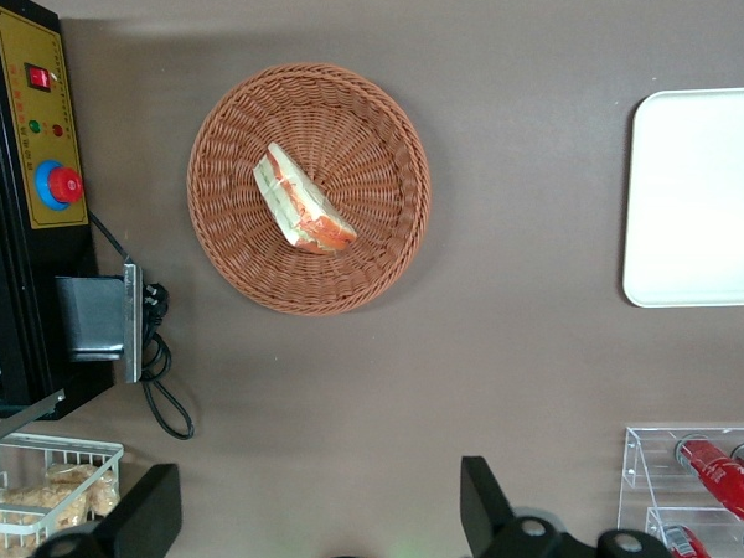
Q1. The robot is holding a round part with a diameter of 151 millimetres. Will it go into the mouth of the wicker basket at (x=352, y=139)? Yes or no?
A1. Yes.

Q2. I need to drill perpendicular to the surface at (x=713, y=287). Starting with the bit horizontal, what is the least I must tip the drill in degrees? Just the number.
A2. 89

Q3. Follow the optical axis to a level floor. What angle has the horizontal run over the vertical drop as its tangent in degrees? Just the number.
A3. 11

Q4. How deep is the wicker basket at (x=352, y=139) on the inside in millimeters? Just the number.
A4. 42

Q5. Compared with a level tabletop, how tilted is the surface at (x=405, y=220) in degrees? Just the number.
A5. 54

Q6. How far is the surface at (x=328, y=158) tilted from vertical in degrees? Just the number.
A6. 88

